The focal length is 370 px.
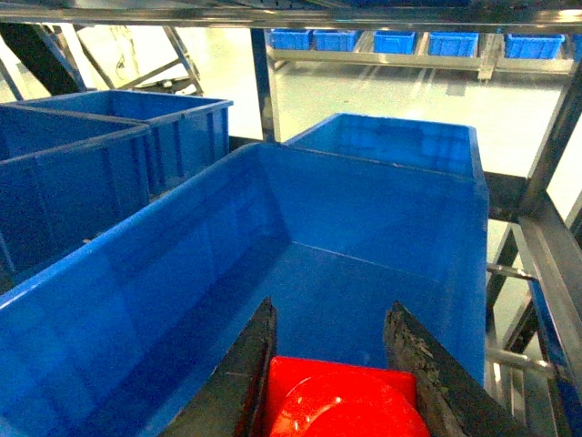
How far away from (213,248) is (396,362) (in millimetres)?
429

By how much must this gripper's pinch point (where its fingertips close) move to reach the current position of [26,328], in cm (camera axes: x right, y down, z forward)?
(-20.7, 5.0, 16.9)

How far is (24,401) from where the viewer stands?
27.8 centimetres

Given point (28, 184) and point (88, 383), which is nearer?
point (88, 383)

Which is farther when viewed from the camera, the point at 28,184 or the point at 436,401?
the point at 28,184

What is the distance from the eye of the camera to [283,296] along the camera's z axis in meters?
0.505

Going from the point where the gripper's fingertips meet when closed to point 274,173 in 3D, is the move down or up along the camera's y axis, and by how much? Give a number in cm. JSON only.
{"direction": "up", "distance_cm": 10.6}

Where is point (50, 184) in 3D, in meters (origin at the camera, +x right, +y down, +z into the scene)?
(-0.379, -0.069, 0.564)

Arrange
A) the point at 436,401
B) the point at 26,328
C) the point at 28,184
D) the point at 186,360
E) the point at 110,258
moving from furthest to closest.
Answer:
the point at 28,184 → the point at 186,360 → the point at 110,258 → the point at 26,328 → the point at 436,401

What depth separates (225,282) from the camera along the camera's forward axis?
0.522 m

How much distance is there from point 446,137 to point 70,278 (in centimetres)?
79.2

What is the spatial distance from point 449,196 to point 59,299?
1.397 feet

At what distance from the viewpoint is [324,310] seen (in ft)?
1.585

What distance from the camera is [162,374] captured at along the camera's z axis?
15.44 inches

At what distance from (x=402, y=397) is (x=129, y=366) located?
0.386m

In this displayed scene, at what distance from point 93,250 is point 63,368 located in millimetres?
100

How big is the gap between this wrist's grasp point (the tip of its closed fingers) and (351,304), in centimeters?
40.4

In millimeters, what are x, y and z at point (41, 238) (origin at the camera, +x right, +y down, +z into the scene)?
(-398, 15, 572)

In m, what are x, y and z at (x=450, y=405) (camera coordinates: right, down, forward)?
(0.027, 0.031, 0.064)

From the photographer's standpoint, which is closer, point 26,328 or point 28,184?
point 26,328

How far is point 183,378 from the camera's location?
391mm

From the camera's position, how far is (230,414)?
6.2 cm

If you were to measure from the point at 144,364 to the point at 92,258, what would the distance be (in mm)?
151

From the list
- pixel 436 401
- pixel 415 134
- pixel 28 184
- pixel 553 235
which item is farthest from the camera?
pixel 415 134

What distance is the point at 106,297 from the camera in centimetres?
33.6

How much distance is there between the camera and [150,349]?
0.412 metres

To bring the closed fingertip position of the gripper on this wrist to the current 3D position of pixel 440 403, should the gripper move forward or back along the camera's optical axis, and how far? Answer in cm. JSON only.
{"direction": "back", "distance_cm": 3.6}
